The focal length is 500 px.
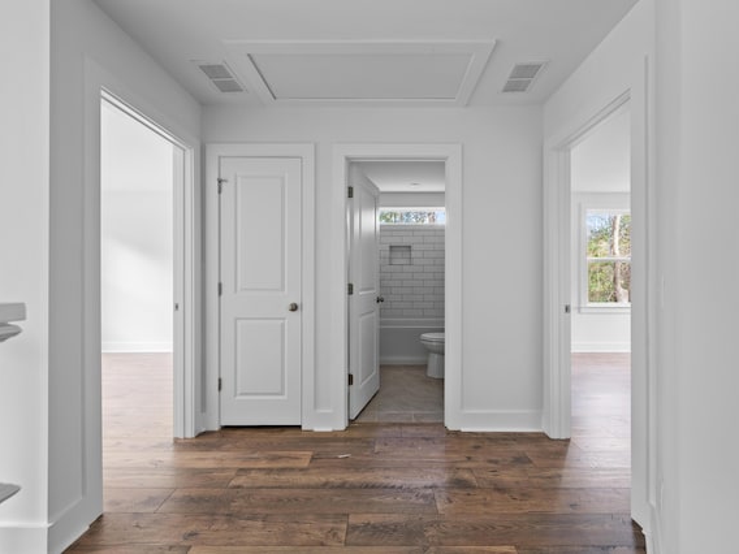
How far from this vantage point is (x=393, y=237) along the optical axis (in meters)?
6.16

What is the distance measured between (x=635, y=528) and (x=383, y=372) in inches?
137

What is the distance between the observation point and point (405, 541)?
1973 millimetres

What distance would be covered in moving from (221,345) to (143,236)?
4253 millimetres

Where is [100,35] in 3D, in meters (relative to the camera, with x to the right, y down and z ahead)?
(-1.21, -1.09, 2.28)

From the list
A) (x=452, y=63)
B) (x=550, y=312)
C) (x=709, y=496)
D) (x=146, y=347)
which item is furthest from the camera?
(x=146, y=347)

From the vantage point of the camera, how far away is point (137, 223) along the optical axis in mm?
7007

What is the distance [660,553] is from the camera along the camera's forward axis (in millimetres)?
282

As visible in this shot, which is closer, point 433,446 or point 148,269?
point 433,446

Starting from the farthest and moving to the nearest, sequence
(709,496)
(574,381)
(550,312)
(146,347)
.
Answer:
(146,347) > (574,381) > (550,312) > (709,496)

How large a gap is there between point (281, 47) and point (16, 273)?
162cm

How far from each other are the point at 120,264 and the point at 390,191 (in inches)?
154

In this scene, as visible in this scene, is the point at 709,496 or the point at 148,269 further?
the point at 148,269

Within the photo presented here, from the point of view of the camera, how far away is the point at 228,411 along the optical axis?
11.4ft

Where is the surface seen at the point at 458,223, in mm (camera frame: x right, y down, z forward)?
(614, -371, 3393)

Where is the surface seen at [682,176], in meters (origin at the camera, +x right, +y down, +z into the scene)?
(0.14, -0.05, 0.22)

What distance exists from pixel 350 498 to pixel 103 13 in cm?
252

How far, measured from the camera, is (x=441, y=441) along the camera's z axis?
3.16m

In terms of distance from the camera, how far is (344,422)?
3.44m

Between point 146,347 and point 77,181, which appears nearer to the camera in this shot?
point 77,181

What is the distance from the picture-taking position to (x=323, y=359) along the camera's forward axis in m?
3.47

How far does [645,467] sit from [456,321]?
1.52 m

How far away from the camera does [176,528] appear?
2120mm
